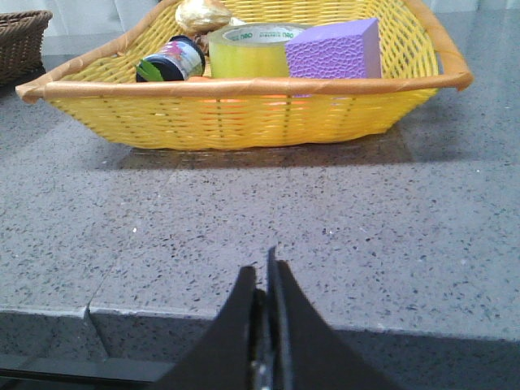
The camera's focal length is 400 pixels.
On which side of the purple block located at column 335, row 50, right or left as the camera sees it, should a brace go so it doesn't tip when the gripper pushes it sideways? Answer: right
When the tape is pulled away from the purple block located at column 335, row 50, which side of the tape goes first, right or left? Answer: left
